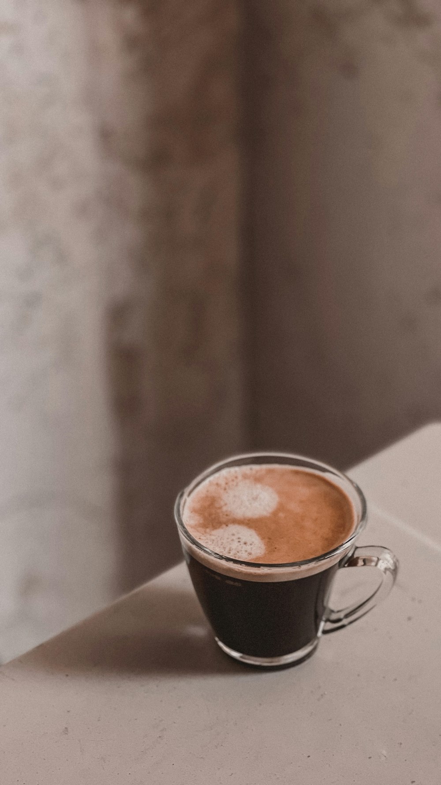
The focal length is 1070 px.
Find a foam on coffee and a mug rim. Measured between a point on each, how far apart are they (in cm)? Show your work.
Foam on coffee: at (269, 514), depth ≈ 50.1 cm
Mug rim: at (287, 462), depth ≈ 54.0 cm
Offset across the image ≈ 2.5 cm
Depth offset = 54.0 - 50.1 = 3.9 cm
Total distance = √(offset across the image² + depth offset²) = √(2.5² + 3.9²) = 4.6 cm
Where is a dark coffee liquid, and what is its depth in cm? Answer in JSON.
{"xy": [262, 610], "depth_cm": 47.2}
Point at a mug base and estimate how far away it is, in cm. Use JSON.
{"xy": [272, 660], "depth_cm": 49.7}
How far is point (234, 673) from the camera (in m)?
0.50
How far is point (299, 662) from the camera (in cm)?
50.1
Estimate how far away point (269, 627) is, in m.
0.48
